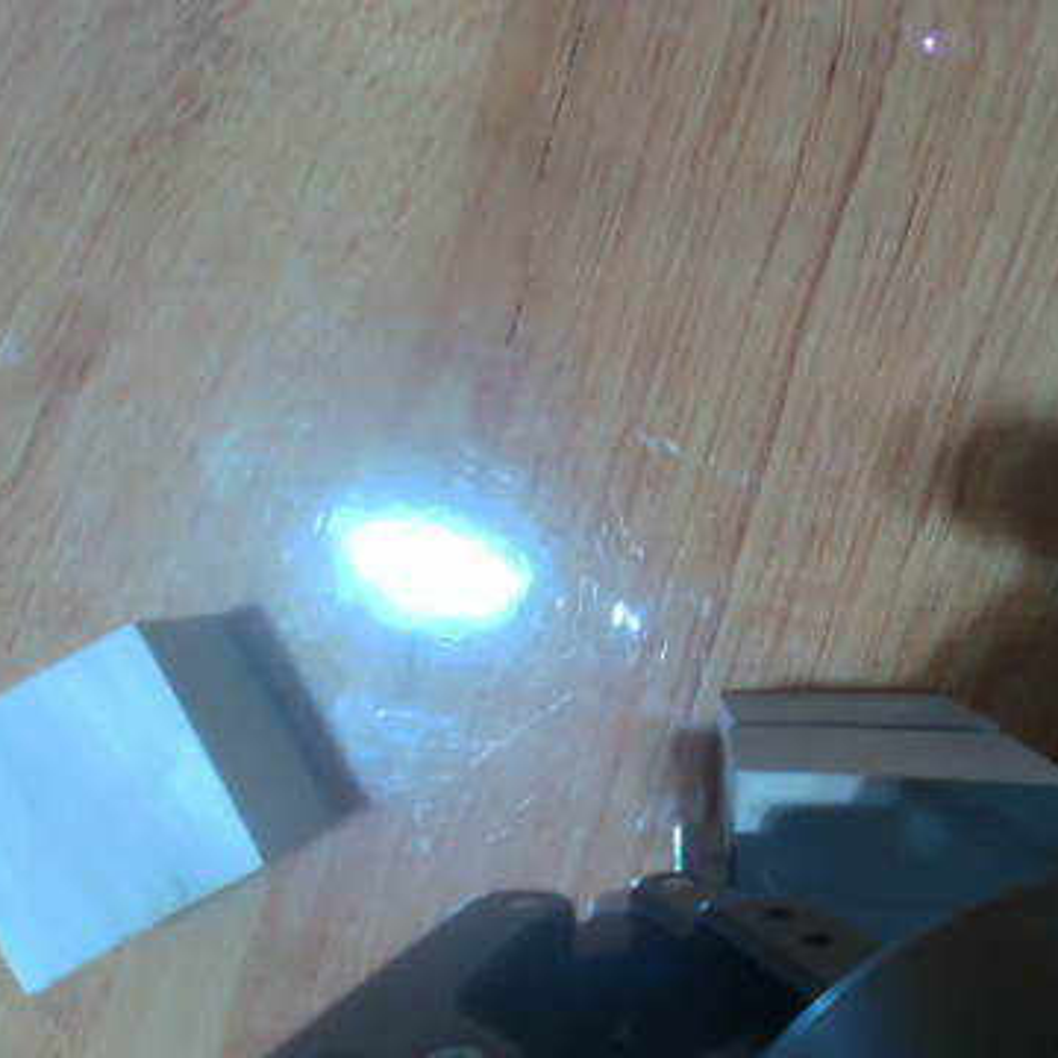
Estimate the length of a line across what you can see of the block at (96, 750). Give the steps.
Actual size: about 4.9 cm
Edges: (50, 667), (182, 906)
Size in pixels = sqrt((182 - 50)^2 + (906 - 667)^2) = 273 px
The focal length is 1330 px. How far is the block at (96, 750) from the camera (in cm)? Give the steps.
Distance = focal length * actual size / size in pixels = 1330 * 4.9 / 273 = 23.9 cm
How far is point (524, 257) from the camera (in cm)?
28.9
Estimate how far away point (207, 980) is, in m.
0.288
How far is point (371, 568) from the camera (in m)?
0.289
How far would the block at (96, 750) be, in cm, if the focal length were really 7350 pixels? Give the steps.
Distance = focal length * actual size / size in pixels = 7350 * 4.9 / 273 = 131.9 cm
